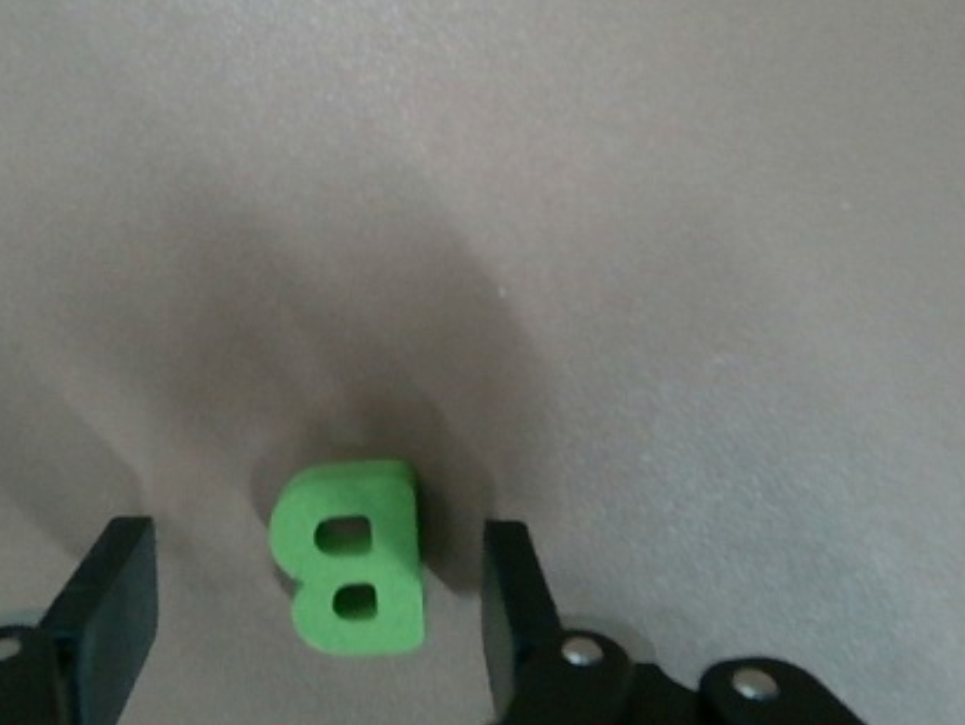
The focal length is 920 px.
Query: How far off is the small green letter from whoever took this picture?
Result: 15.8 centimetres.
Query: the small green letter how wide
Result: 2.3 centimetres.
